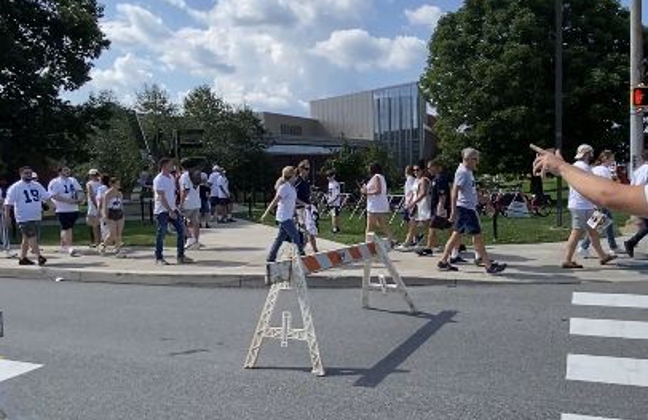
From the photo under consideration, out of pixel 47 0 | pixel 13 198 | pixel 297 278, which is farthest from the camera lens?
pixel 47 0

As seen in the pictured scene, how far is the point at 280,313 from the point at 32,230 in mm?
6459

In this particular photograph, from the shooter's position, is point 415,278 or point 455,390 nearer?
point 455,390

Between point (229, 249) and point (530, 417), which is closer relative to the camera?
point (530, 417)

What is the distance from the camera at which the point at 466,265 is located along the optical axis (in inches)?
417

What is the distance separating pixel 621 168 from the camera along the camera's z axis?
903 inches

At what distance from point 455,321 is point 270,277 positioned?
2363 millimetres

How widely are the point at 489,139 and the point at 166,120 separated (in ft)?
64.2

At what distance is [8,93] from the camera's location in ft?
87.0

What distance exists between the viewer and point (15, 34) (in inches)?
1066

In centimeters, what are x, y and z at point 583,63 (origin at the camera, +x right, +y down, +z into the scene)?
(1205, -682, 3086)

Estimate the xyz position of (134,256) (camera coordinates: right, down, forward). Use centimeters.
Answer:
(-369, 90, 1369)

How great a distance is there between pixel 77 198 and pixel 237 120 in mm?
22005

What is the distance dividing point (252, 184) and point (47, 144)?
9.90 meters

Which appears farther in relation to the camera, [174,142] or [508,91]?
[508,91]

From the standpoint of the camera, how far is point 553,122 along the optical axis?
31.0 metres

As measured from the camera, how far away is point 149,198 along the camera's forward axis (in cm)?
2719

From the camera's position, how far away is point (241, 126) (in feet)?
117

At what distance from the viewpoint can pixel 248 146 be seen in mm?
35427

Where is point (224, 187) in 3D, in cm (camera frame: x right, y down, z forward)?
(-311, -71, 2164)

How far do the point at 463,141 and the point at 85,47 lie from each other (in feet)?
59.0

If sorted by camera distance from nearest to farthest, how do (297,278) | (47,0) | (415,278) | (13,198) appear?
(297,278) < (415,278) < (13,198) < (47,0)

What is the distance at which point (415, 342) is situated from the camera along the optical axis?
6492mm
